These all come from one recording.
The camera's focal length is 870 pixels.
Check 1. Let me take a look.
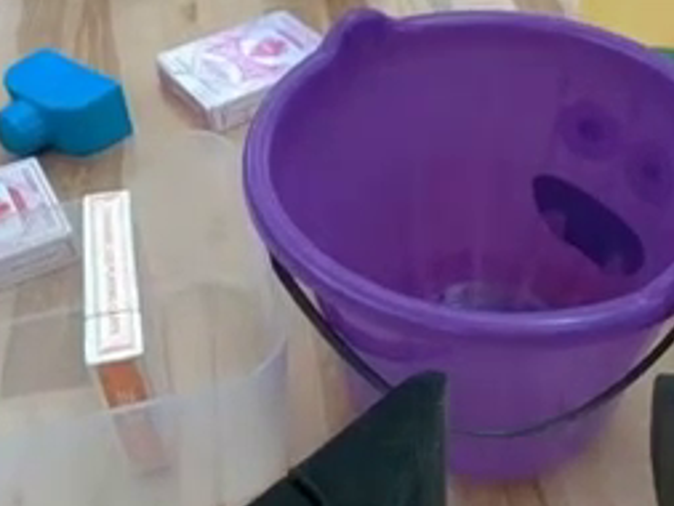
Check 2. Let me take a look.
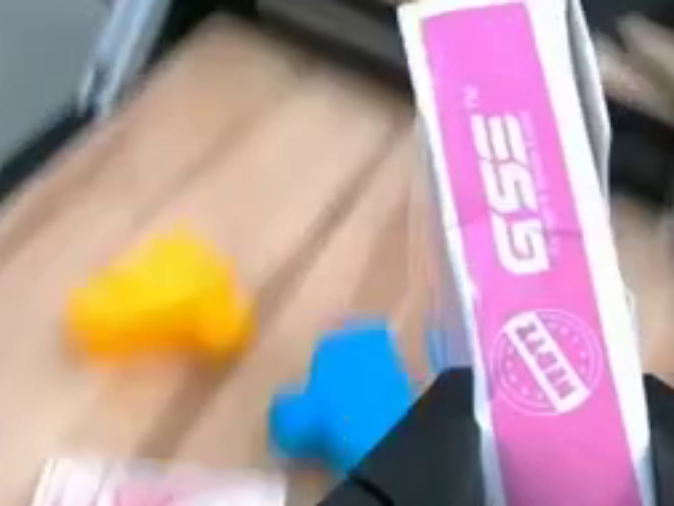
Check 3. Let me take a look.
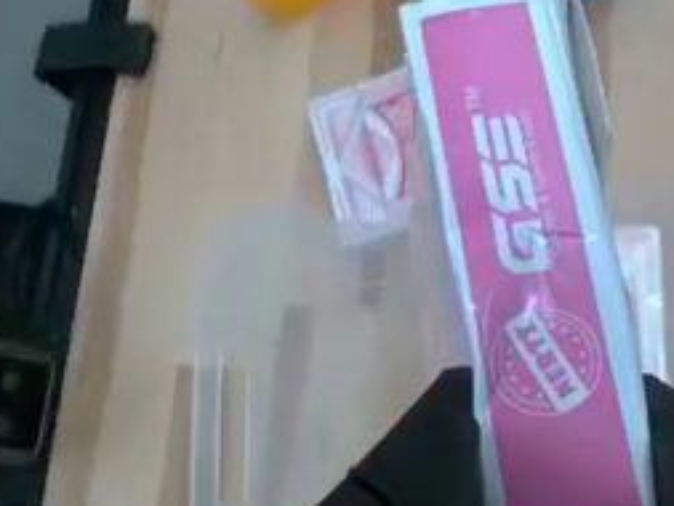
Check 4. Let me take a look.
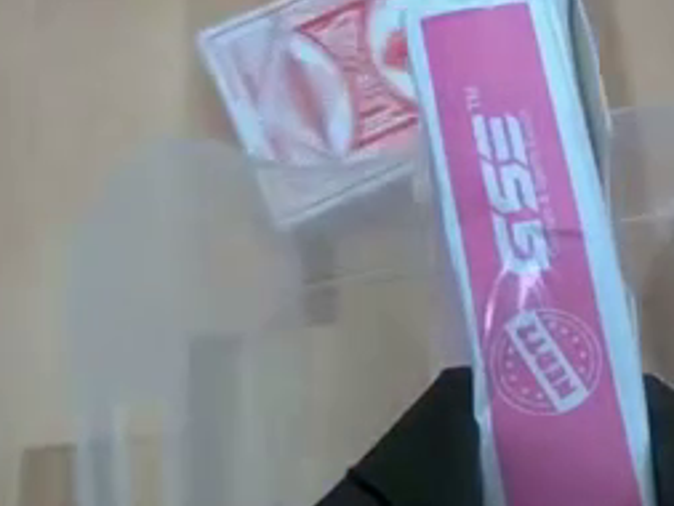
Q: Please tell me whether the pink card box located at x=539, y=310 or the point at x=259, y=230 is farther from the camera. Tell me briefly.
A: The more distant is the point at x=259, y=230.
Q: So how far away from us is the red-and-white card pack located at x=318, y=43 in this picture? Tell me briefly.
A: Estimated at 24.7 cm.
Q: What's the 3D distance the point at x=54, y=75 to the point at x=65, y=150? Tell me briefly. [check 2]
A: About 132.5 cm.
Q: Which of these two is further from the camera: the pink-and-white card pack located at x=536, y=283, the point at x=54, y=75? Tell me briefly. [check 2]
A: That's the point at x=54, y=75.
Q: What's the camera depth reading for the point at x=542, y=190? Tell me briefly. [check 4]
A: I'd say 9.1 cm.
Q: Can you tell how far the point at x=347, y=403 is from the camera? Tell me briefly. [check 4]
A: It's 23.3 cm away.
